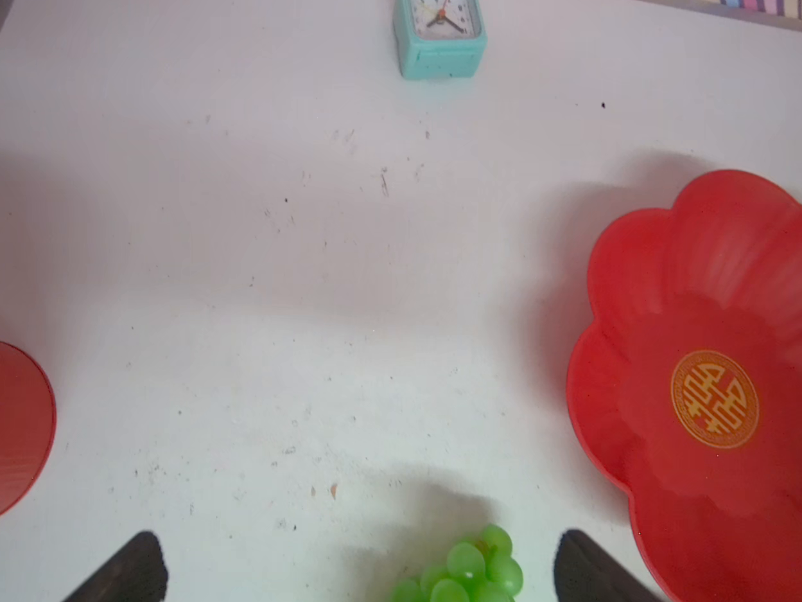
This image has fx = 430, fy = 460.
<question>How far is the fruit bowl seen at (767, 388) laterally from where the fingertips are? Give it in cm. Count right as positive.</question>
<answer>+28.0</answer>
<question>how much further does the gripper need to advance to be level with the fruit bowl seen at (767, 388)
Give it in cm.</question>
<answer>17.6</answer>
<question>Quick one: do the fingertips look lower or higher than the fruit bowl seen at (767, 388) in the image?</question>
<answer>lower</answer>
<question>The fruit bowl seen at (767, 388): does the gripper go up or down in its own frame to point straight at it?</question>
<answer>down</answer>
